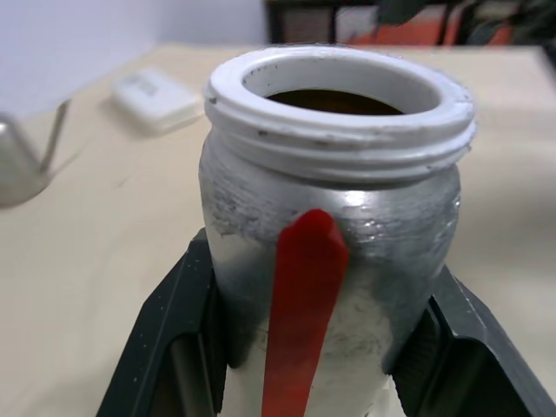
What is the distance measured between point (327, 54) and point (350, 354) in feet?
0.187

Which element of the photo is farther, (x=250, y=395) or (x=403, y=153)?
(x=250, y=395)

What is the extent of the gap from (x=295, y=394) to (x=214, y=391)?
0.053 ft

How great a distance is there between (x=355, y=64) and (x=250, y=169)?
0.103 ft

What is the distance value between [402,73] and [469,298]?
0.044 metres

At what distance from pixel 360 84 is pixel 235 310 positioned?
50mm

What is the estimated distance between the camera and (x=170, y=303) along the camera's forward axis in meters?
0.062

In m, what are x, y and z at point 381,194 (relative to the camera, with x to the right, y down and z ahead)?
(0.016, -0.002, 0.053)

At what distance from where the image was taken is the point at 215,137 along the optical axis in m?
0.060

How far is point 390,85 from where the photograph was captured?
6.5 centimetres

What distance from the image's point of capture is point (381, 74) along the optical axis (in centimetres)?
6.5

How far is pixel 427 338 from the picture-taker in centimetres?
6.1

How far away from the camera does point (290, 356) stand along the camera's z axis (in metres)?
0.062

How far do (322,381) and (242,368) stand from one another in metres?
0.016

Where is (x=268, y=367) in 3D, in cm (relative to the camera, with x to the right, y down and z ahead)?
(-0.2, 3.0, 6.4)

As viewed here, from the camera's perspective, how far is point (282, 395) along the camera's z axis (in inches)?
2.67

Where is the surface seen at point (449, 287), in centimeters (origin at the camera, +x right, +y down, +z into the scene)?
(3.3, 1.5, 6.6)

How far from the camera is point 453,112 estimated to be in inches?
2.17

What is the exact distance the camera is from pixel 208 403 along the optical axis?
0.067 metres
